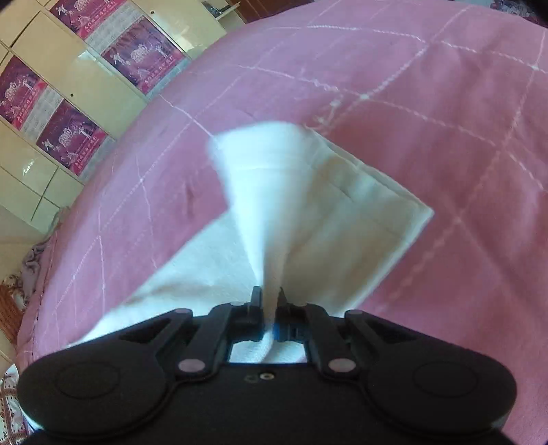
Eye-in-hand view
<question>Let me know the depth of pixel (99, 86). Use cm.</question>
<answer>121 cm</answer>
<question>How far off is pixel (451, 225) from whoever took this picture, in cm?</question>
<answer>11 cm</answer>
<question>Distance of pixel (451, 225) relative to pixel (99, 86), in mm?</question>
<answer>1917 mm</answer>
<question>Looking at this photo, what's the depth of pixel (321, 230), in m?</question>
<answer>0.15 m</answer>
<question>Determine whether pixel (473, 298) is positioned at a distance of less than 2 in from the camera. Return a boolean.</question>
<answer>false</answer>
